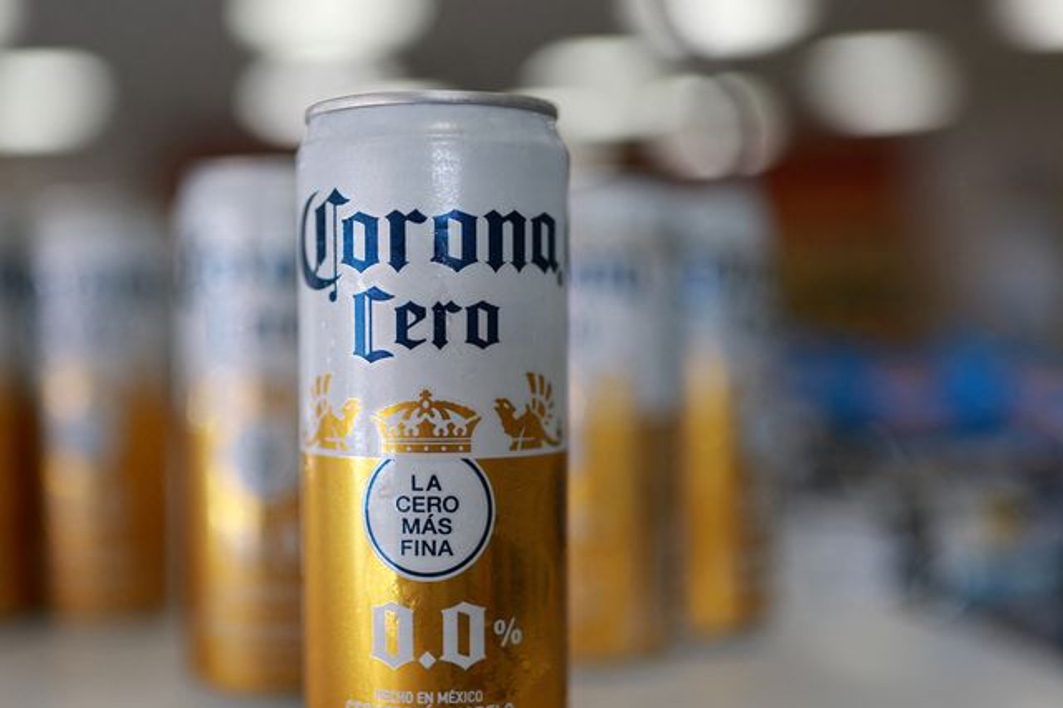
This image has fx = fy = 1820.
the can lid located at (435, 100) actual length: 0.05 m
the aluminum can located at (436, 476) to the can lid located at (435, 100) straight line: 0.08 m
